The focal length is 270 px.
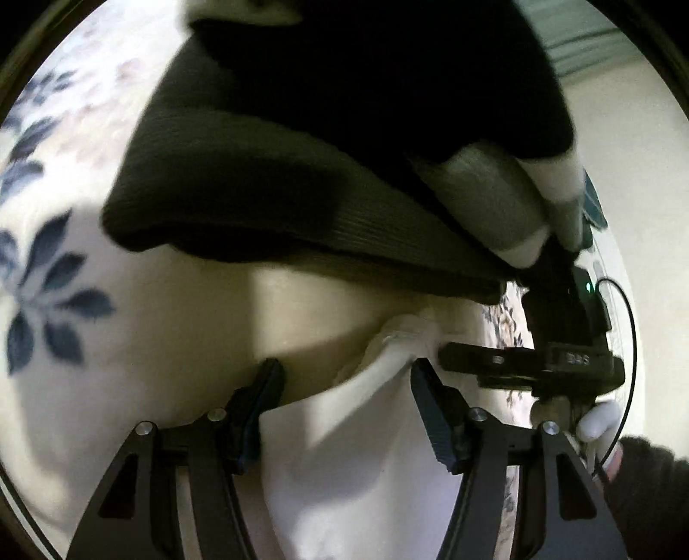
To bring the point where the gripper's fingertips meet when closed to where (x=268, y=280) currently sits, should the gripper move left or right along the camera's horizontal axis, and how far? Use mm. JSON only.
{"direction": "left", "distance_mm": 35}

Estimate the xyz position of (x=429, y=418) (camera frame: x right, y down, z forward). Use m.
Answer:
(0.036, 0.054, 0.099)

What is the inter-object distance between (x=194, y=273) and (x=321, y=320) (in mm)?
66

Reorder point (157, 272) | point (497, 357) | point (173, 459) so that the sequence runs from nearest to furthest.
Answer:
point (173, 459), point (157, 272), point (497, 357)

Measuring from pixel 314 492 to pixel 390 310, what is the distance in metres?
0.119

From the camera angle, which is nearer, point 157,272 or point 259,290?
point 157,272

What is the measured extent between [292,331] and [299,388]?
0.090 ft

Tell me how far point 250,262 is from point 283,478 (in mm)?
95

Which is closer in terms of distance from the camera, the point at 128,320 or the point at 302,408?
the point at 128,320

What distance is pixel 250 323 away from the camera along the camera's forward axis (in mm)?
106

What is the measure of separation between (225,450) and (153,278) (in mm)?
66

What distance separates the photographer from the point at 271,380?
0.330 ft

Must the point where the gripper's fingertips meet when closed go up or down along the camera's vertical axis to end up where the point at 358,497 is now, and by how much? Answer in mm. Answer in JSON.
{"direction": "down", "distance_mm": 74}

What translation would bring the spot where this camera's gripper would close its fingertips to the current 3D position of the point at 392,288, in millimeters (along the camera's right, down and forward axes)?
(33, -38, 49)

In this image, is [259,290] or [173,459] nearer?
[173,459]

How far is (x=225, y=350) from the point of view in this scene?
9.6cm

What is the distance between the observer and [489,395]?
0.261 m

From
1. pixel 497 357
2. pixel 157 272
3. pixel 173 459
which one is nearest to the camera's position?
pixel 173 459

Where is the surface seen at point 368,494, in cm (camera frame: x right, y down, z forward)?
(1.3, 11.1, 11.3)

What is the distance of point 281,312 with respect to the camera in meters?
0.118

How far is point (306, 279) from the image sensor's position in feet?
0.437

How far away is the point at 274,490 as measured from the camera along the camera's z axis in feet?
0.267

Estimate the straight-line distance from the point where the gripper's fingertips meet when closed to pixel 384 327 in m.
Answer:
0.036

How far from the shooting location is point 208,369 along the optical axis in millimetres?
89

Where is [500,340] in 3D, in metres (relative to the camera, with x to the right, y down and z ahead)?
(0.234, 0.073, 0.344)

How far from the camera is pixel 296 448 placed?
0.297 ft

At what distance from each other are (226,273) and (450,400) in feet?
0.348
